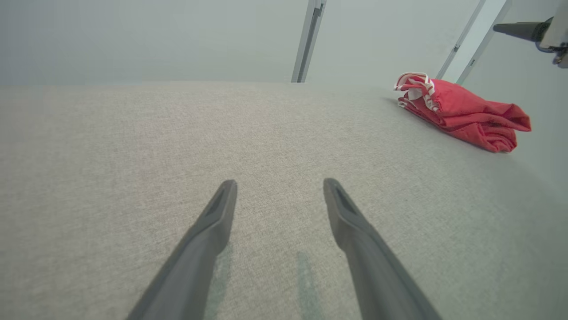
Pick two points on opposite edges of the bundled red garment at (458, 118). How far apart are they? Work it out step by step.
Real span ~ 8.3 cm
Opposite edges: (453, 136), (468, 91)
Span in the image = sqrt((468 - 453)**2 + (136 - 91)**2) = 47 px
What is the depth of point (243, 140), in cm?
21.2
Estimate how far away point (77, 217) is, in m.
0.123
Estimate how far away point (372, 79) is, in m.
0.980
